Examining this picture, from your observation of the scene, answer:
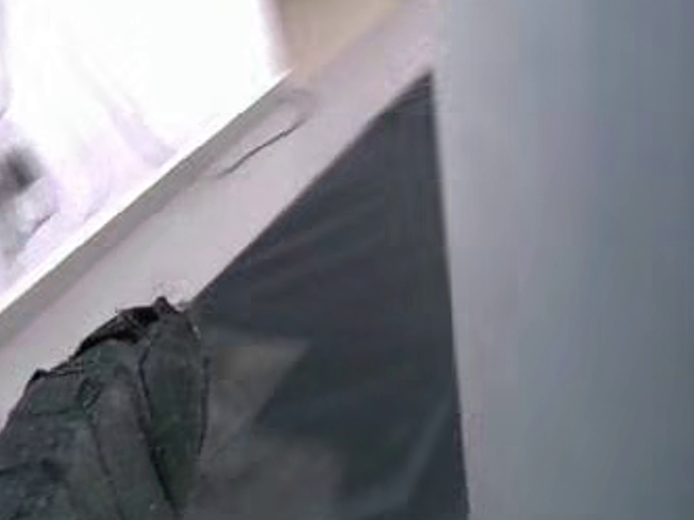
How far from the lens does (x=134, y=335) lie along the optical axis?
9.7cm

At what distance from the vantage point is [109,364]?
89 millimetres

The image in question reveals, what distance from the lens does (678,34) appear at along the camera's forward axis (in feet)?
0.172

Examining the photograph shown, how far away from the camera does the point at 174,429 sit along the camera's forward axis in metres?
0.089
